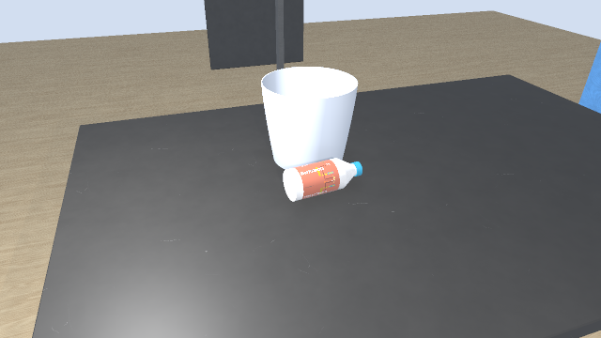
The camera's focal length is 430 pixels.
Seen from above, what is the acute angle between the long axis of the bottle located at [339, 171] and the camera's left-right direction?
26 degrees
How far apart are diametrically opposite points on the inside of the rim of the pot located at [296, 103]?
20.2 cm
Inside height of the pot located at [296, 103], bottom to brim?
18.1 cm
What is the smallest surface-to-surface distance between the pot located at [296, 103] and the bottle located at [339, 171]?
2.5 cm
